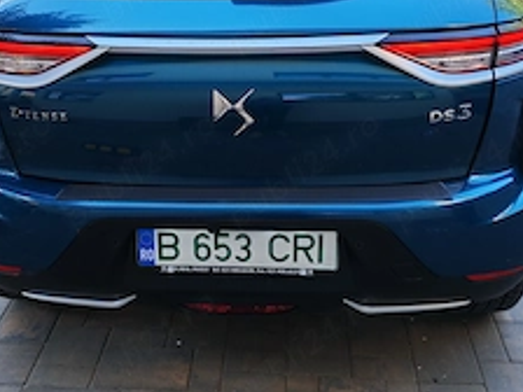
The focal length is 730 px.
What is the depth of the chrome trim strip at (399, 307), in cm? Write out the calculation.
Edge pixels: (342, 303), (469, 305)
Physical size ≈ 35.9 cm
Size in the image = sqrt((469 - 342)^2 + (305 - 303)^2) = 127 px
Depth = focal length * physical size / size in the image = 730 * 35.9 / 127 = 206.4 cm
